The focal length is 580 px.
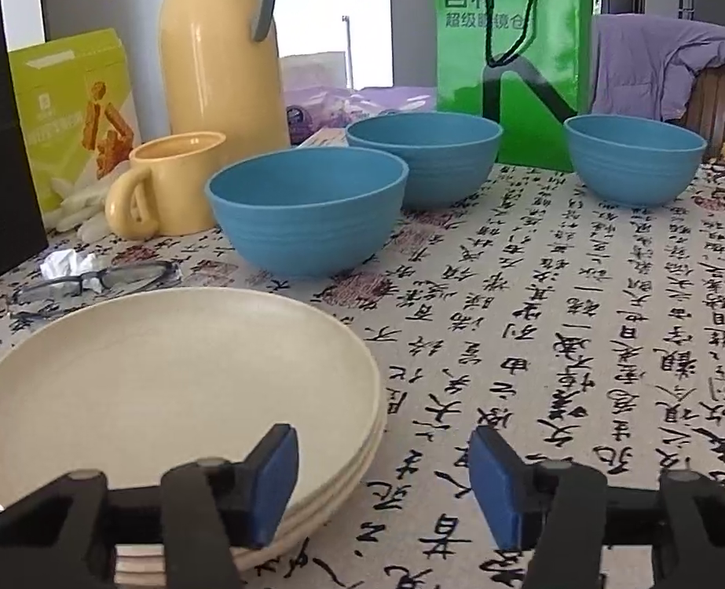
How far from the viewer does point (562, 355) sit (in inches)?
13.02

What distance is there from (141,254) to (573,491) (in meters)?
0.478

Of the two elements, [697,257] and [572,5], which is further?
[572,5]

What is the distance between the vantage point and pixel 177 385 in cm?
30.6

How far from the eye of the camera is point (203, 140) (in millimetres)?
560

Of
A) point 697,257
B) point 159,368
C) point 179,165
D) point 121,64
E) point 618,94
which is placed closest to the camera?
point 159,368

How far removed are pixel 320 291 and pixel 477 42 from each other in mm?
390

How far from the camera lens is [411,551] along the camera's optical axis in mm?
220

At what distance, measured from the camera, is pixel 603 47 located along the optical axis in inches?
44.40

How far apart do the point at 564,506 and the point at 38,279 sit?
0.504 m

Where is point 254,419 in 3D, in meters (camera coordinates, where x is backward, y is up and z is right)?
(-0.279, -0.061, -0.053)

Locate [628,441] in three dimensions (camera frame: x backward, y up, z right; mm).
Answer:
(-262, -73, 131)

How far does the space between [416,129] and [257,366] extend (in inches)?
14.52

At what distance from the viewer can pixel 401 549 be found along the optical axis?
22.1 cm

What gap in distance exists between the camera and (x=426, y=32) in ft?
10.399

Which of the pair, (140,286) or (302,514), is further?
(140,286)

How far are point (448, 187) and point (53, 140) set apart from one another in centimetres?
41.6

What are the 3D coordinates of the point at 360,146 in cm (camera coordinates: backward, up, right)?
(-49.4, 12.7, -0.2)

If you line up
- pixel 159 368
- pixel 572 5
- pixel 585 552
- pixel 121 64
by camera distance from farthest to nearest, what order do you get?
pixel 121 64 → pixel 572 5 → pixel 159 368 → pixel 585 552

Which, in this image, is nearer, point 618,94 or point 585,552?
point 585,552

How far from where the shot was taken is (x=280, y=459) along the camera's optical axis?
116 mm

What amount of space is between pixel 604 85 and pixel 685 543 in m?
1.273

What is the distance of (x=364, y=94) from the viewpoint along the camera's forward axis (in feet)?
2.489
